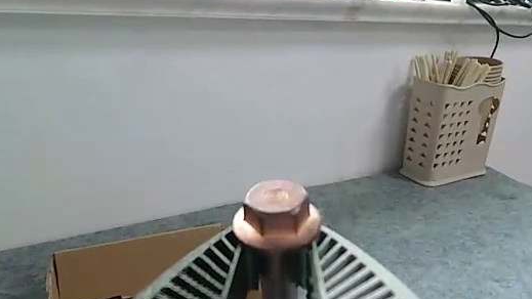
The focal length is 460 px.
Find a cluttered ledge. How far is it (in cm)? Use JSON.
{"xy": [374, 3], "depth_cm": 60.4}
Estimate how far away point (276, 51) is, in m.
0.57
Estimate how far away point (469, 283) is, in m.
0.49
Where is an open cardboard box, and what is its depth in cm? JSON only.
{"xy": [119, 276], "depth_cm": 41.3}
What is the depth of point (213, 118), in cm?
56.0
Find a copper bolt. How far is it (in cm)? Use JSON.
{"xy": [275, 207], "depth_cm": 10.9}
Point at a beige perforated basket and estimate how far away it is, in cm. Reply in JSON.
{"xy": [452, 127], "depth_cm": 69.0}
